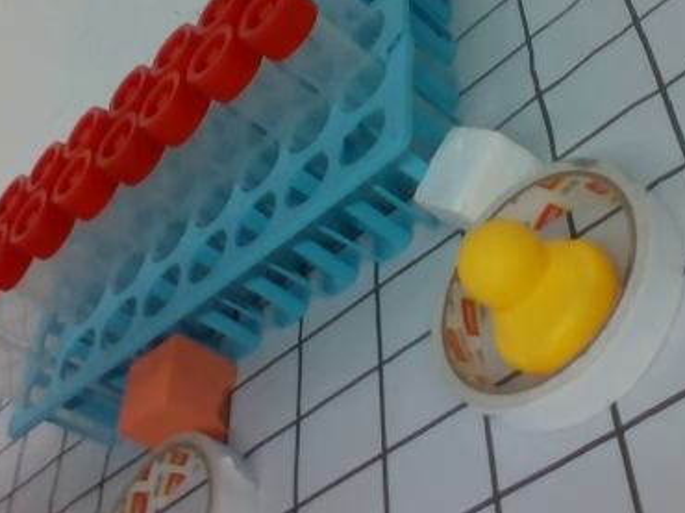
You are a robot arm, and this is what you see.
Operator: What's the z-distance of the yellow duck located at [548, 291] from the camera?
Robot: 12.8 inches
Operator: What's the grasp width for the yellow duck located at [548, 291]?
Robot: 1.5 inches
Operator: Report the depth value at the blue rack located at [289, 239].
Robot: 16.0 inches
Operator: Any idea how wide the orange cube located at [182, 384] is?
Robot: 1.6 inches
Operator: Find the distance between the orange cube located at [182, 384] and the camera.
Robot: 17.0 inches
